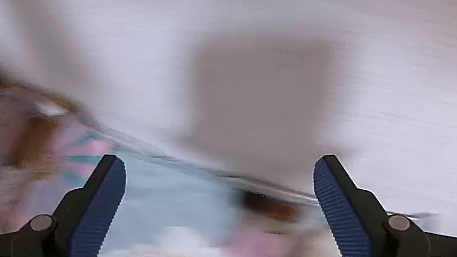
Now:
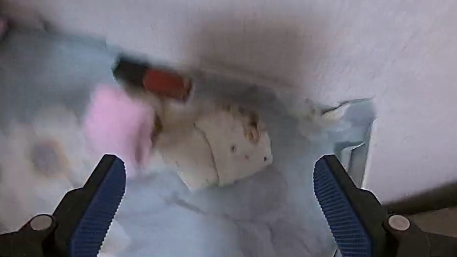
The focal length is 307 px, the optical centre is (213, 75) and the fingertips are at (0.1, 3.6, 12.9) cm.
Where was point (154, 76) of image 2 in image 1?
[274, 207]
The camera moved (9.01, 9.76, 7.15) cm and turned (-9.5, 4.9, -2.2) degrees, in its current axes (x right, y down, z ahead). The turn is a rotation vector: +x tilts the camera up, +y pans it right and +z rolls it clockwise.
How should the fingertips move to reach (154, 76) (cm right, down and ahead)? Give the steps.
Same point in image 1: (274, 207)
Lens distortion: large, but it has little effect on this depth
Without the rotation = (274, 207) rotated by (9.5, -4.9, 2.2) degrees = (241, 151)
Disparity in x = 241 − 154 = 87 px
Pixels from centre = 241 − 213 = 28 px
Depth = (focal length × move right − pixels from centre × move ahead) / disparity = (307 × 9.01 − 28 × 7.15) / 87 = (2766.07 − 200.2) / 87 = 2565.87 / 87 = 29.5 cm
Right of the camera = (x − centre x) × depth / focal length = (154 − 213) × 29.5 / 307 = -5.7 cm
Down from the camera = (y − centre y) × depth / focal length = (76 − 75) × 29.5 / 307 = 0.1 cm
Offset = (right, down, depth) − fingertips = (-5.7, 0.1, 29.5) − (0.1, 3.6, 12.9) = (-5.8, -3.5, 16.6) cm
Between the fingers? no
